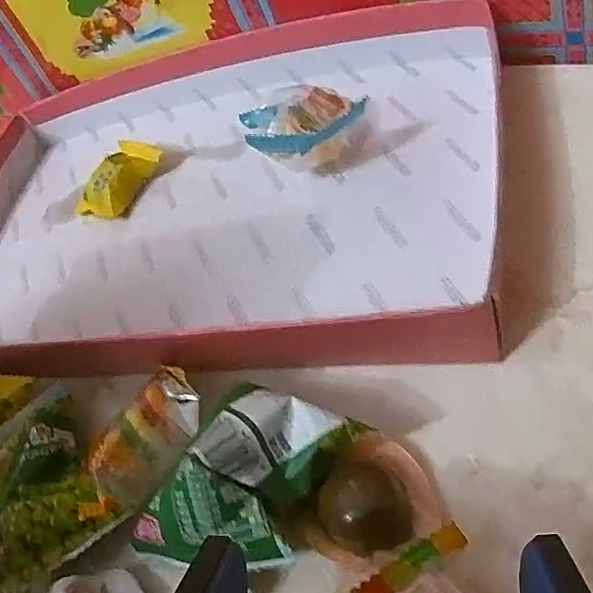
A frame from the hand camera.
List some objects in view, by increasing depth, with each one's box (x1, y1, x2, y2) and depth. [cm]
1. green snack packet: [132, 383, 370, 570]; 15.3 cm
2. brown round candy: [316, 460, 413, 557]; 15.6 cm
3. gummy candy packet: [89, 367, 200, 510]; 16.6 cm
4. yellow wrapped candy: [78, 140, 162, 219]; 25.2 cm

